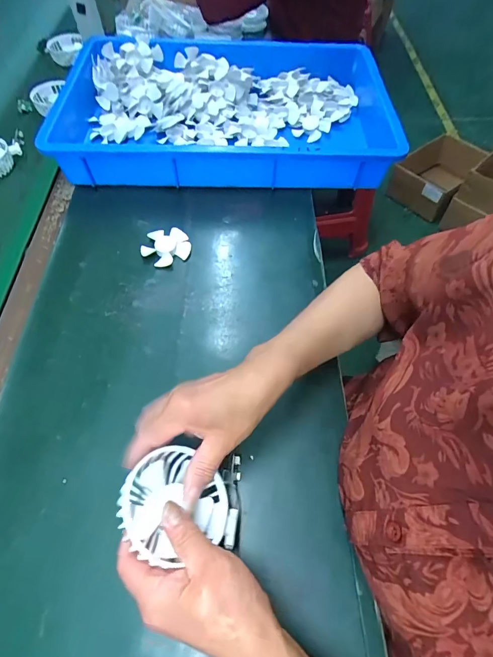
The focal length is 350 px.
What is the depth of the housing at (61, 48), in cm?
83.8
